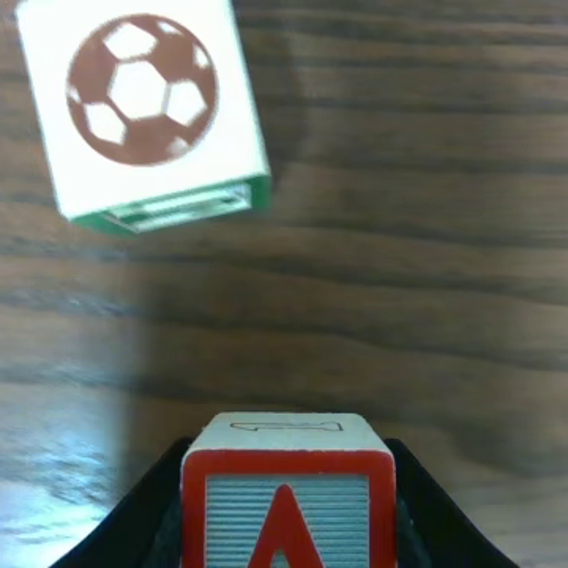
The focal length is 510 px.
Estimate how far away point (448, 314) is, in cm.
10.3
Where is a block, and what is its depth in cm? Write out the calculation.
Pixel: (289, 475)
Edges: (182, 490), (395, 490)
Apparent size = 395 - 182 = 213 px
Actual size ≈ 3.0 cm
Distance = focal length · actual size / apparent size = 510 · 3.0 / 213 = 7.2 cm
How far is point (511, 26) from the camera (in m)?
0.105
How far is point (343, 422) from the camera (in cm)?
9.3
